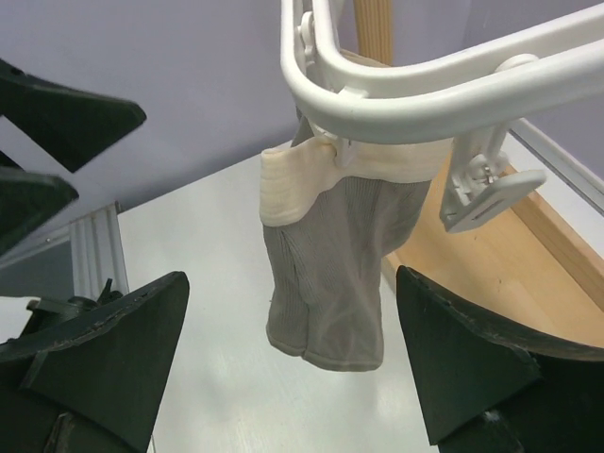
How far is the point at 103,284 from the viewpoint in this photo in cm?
60.9

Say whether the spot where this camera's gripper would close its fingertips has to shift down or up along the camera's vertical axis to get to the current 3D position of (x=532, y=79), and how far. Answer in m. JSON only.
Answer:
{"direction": "up", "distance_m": 0.058}

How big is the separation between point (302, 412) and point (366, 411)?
0.260ft

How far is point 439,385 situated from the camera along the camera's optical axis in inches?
4.04

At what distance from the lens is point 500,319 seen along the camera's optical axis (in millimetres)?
91

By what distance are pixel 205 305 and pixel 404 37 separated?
574mm

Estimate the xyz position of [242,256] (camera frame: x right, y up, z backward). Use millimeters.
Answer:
(-99, -43, -597)

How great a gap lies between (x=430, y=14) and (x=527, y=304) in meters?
0.509

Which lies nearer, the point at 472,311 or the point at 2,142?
the point at 472,311

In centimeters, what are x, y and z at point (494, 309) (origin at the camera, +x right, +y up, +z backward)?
(25.0, -10.5, -48.7)

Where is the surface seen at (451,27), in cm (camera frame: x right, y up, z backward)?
(27.5, 37.5, -68.7)

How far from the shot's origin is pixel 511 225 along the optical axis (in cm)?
54.5

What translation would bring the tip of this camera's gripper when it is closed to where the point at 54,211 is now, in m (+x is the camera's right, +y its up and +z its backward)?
(-0.105, 0.027, -0.014)

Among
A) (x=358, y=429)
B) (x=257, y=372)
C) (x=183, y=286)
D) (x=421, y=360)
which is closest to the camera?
(x=421, y=360)

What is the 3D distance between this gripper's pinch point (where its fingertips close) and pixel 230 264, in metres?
0.458

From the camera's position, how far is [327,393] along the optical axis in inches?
18.46

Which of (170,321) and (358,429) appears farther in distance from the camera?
(358,429)

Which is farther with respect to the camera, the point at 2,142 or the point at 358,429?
the point at 2,142

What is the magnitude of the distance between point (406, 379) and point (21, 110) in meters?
0.463

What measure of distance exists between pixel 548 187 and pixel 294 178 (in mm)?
573

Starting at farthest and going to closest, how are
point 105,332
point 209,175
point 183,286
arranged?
point 209,175, point 183,286, point 105,332

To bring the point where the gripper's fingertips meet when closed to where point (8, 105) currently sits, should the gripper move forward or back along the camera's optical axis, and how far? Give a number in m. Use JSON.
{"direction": "forward", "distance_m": 0.074}

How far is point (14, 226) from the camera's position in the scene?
0.165 meters

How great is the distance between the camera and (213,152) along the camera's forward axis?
697 millimetres

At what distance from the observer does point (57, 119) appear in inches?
9.01

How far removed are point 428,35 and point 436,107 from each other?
27.34 inches

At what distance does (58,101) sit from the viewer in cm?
22.3
